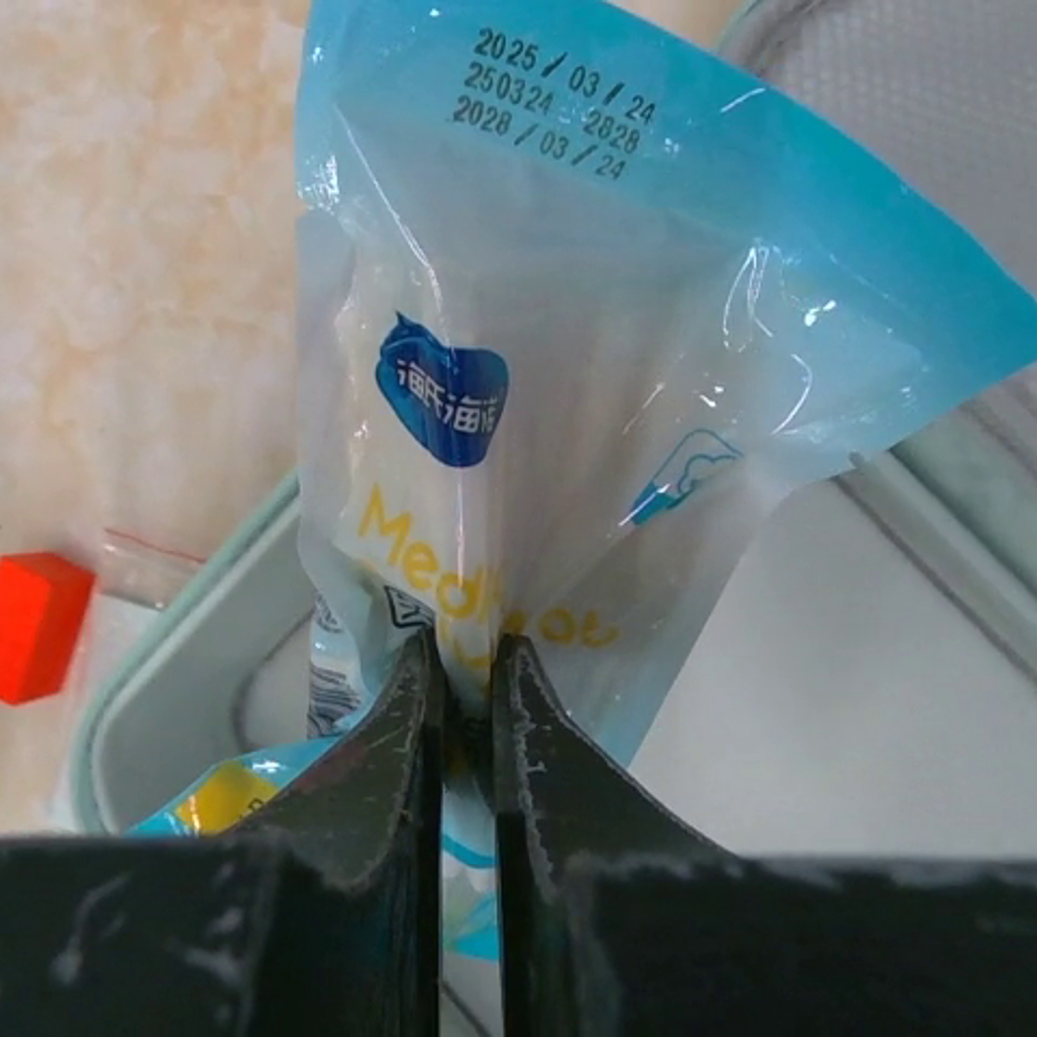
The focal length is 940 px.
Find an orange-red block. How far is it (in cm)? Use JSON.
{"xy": [39, 593], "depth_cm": 33.2}
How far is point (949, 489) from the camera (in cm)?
19.6
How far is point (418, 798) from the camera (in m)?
0.084
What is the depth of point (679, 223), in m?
0.133
